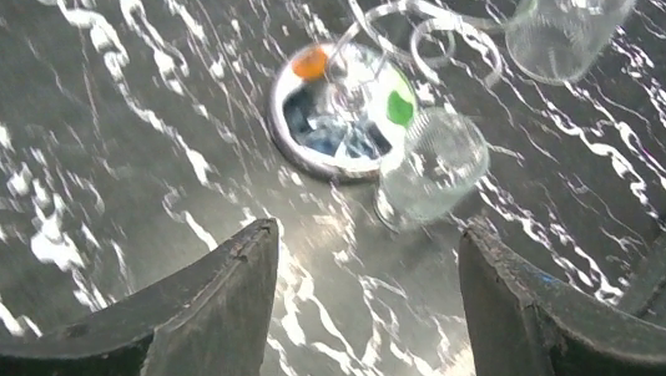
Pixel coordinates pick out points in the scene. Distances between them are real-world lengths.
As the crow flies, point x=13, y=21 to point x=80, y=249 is 226 mm.
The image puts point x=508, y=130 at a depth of 547 mm.
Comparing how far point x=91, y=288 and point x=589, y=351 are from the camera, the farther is point x=91, y=288.
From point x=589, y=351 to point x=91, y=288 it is 422 mm.
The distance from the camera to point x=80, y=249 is 432 mm.
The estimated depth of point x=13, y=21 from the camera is 496 mm.
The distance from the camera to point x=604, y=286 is 498 mm.
